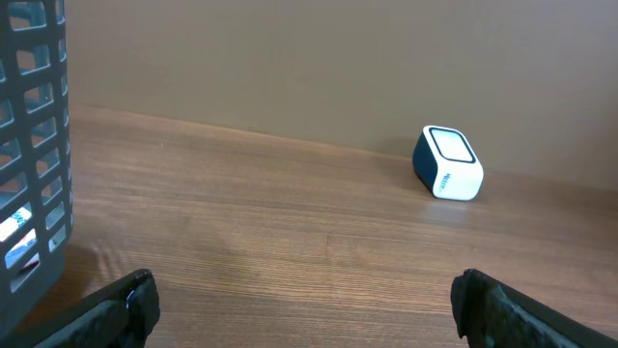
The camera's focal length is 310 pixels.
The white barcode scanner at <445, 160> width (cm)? roughly 12.0 centimeters
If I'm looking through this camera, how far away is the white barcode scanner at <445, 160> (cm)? It's roughly 51.7 centimeters from the lens.
